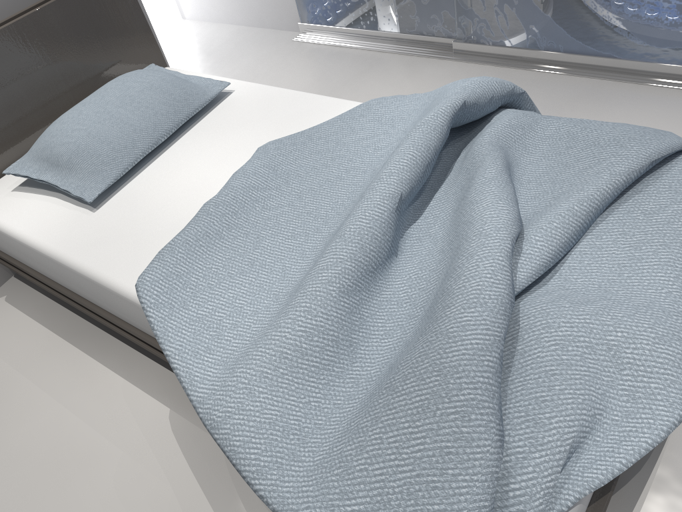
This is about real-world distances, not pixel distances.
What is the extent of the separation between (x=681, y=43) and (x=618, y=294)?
1679mm

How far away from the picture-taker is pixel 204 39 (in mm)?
3769

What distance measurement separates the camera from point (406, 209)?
56.7 inches

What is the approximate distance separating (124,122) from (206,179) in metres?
0.38

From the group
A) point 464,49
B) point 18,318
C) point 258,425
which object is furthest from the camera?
point 464,49

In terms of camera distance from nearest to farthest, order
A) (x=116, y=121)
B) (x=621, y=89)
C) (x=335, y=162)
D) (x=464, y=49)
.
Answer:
1. (x=335, y=162)
2. (x=116, y=121)
3. (x=621, y=89)
4. (x=464, y=49)

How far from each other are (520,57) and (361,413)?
223 cm

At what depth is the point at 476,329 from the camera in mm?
1021

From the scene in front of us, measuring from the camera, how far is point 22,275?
6.81 feet

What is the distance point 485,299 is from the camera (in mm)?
1067

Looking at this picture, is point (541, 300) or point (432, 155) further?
point (432, 155)

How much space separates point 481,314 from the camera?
3.42ft

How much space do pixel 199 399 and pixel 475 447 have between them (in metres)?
0.59

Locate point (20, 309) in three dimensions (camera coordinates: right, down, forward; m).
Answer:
(-1.21, 0.20, 2.22)

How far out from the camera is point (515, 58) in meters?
2.78

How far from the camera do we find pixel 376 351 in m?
1.19

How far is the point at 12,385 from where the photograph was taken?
76.8 inches

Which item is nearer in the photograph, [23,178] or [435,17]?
[23,178]

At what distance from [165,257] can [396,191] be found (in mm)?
590

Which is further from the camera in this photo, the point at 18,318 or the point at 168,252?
the point at 18,318

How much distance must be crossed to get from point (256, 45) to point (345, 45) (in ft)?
1.98

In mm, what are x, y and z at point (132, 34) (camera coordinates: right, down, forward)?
(-845, -896, 2389)

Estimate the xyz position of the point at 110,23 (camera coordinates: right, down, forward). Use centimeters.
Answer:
(-90, -91, 231)
